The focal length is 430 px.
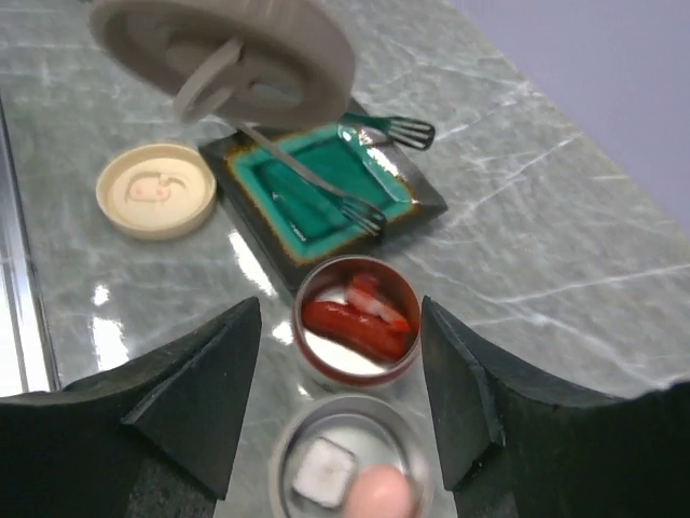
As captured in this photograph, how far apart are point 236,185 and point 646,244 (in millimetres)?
501

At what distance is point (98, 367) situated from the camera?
1.176 feet

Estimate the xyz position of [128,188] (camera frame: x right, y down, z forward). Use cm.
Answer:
(-23.9, -7.3, 44.9)

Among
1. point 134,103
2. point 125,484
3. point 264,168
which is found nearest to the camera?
point 125,484

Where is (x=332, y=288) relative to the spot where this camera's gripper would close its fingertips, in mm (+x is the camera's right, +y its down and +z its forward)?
(-14, 12, 255)

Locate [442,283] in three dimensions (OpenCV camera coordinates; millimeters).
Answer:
(95, 28, 452)

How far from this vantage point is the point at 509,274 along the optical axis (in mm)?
470

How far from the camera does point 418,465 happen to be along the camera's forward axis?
32.2 centimetres

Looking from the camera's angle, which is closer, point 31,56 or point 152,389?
point 152,389

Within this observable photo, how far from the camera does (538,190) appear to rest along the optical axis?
0.55m

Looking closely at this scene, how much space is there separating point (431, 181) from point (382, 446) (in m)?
0.32

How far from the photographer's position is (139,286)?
0.40m

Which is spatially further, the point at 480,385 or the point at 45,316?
the point at 45,316

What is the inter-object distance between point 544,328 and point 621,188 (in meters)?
0.27

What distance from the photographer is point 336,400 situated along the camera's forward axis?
32.8 cm

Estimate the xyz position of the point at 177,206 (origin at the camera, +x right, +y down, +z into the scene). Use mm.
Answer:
(-186, -53, 447)

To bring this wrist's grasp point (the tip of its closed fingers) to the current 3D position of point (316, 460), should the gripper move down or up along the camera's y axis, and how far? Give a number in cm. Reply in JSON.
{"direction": "down", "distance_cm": 13.4}

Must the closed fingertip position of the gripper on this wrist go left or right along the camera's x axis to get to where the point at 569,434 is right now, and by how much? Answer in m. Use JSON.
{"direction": "right", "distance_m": 0.029}

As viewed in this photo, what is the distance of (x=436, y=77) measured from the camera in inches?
25.16

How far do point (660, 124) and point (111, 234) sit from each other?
661mm

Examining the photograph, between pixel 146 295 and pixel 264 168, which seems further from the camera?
pixel 264 168

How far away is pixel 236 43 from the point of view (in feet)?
0.54

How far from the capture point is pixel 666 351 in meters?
0.45

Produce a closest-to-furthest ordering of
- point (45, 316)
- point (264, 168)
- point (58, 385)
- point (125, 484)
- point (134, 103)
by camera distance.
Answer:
point (125, 484) < point (58, 385) < point (45, 316) < point (264, 168) < point (134, 103)

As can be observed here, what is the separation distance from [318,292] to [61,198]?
292mm

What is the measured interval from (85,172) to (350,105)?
0.32 meters

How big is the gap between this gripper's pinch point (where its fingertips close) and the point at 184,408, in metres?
0.07
